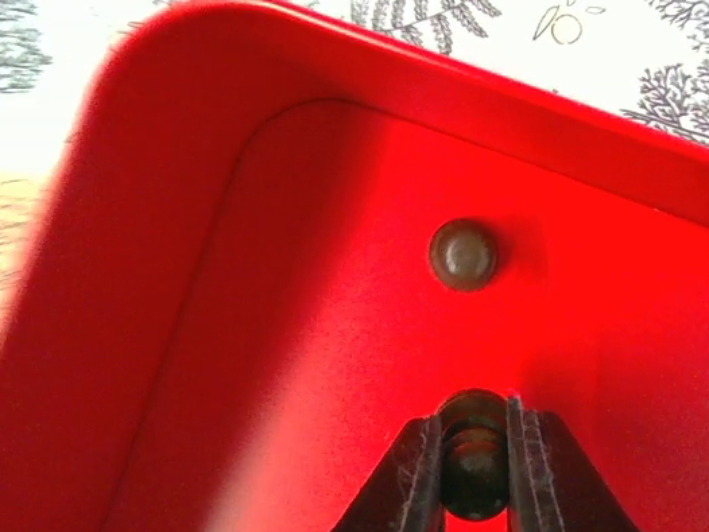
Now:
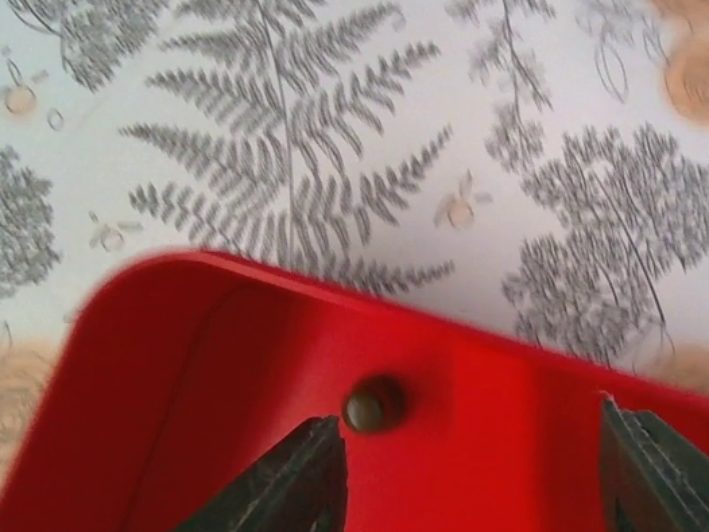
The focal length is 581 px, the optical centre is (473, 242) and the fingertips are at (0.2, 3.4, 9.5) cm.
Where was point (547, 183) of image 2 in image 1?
out of view
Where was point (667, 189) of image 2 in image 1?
out of view
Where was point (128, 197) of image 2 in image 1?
out of view
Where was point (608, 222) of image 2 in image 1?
out of view
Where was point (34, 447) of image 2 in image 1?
[35, 283]
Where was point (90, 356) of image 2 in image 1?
[107, 154]
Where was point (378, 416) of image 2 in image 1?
[484, 266]
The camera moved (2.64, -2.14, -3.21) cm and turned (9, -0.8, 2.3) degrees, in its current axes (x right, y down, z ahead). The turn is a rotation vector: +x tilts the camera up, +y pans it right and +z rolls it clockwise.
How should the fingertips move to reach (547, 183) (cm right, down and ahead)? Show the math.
Match in image 1: out of view, so can't triangulate
Depth by eye ~ 17.8 cm
Right of the camera = (x - centre x) * depth / focal length = (547 - 473) * 17.8 / 581 = 2.3 cm
Down from the camera = (y - centre y) * depth / focal length = (183 - 242) * 17.8 / 581 = -1.8 cm
From the fingertips = (right, down, depth) - fingertips = (2.3, -1.8, 17.8) - (0.2, 3.4, 9.5) = (2.1, -5.2, 8.3) cm
If I closed now, would that point be between the fingertips? no
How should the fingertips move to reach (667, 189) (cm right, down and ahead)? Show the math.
Match in image 1: out of view, so can't triangulate
Depth by eye ~ 17.8 cm
Right of the camera = (x - centre x) * depth / focal length = (667 - 473) * 17.8 / 581 = 5.9 cm
Down from the camera = (y - centre y) * depth / focal length = (189 - 242) * 17.8 / 581 = -1.6 cm
From the fingertips = (right, down, depth) - fingertips = (5.9, -1.6, 17.8) - (0.2, 3.4, 9.5) = (5.7, -5.0, 8.3) cm
If I closed now, would that point be between the fingertips? no
